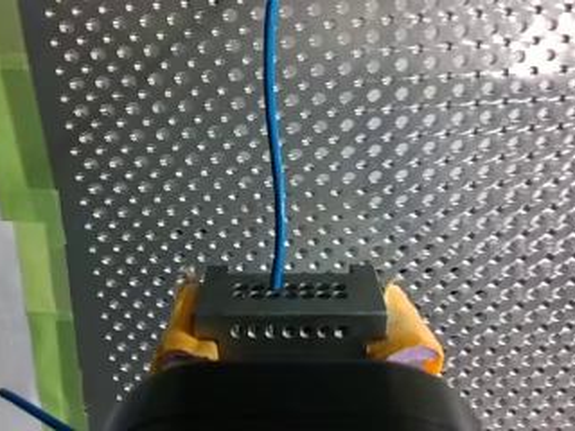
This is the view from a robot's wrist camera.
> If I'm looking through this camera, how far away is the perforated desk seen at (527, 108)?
approx. 39.3 centimeters
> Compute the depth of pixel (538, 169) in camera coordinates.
approx. 40.8 centimeters
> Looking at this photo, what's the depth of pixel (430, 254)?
approx. 42.8 centimeters
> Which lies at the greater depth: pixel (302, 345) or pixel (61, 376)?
pixel (61, 376)
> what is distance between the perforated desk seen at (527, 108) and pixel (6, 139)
approx. 39.1 centimeters
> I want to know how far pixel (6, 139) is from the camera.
approx. 42.1 centimeters
